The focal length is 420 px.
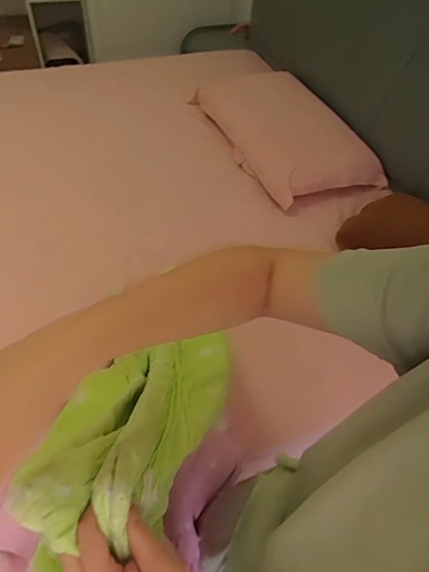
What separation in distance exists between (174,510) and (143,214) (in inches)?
55.27

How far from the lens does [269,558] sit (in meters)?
0.343

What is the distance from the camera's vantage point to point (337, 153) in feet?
4.413

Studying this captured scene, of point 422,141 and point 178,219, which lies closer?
point 422,141

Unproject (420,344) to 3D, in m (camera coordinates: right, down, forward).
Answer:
(0.131, 0.037, 0.268)

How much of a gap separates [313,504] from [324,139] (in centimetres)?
124.1

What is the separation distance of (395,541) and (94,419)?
0.753 feet

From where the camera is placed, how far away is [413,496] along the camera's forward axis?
0.241 meters

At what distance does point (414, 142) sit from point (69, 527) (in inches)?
50.06

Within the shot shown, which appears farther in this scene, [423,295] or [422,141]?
[422,141]

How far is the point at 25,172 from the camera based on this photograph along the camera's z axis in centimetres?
202.5

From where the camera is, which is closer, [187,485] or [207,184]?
[187,485]

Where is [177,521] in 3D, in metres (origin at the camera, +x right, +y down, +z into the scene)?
(-0.069, 0.442, 0.791)

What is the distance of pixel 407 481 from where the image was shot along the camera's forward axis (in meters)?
0.246

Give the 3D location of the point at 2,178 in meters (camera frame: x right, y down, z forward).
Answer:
(-1.033, -0.523, 2.051)

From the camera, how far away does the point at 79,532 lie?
27.9cm

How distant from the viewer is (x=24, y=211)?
82.88 inches

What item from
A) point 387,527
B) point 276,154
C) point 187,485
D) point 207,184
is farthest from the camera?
point 207,184

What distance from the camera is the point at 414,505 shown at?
0.239 metres

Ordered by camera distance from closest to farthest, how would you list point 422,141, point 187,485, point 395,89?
point 187,485
point 395,89
point 422,141

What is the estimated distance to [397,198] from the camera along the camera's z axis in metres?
1.210

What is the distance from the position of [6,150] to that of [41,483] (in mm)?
2056

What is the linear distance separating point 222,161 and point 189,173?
199mm
